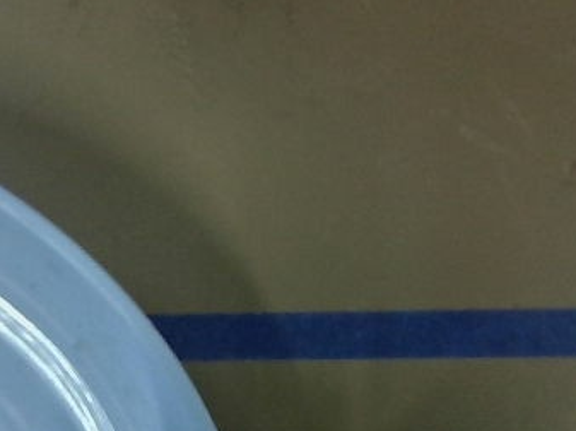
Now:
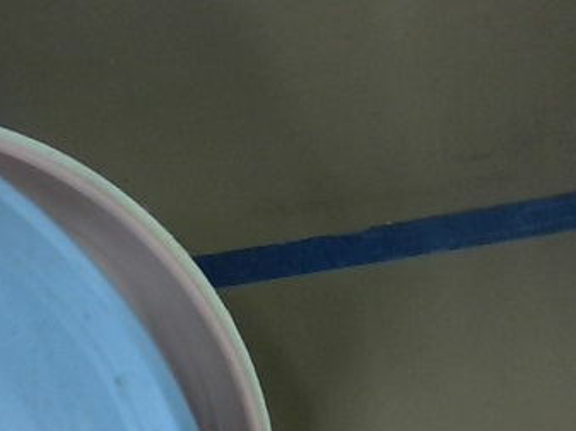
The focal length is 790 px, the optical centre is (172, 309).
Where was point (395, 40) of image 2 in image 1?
out of view
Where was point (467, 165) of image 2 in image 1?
out of view
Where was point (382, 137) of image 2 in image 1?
out of view
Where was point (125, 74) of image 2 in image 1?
out of view
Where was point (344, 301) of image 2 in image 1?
out of view
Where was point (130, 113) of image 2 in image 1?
out of view
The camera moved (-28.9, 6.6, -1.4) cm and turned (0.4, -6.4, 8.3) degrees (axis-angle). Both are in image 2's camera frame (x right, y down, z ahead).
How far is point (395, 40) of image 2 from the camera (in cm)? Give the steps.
In image 1: out of view, so can't triangulate
Depth by eye ≈ 20.7 cm
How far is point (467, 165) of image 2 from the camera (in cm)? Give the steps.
In image 1: out of view, so can't triangulate
Depth by eye ≈ 21.0 cm
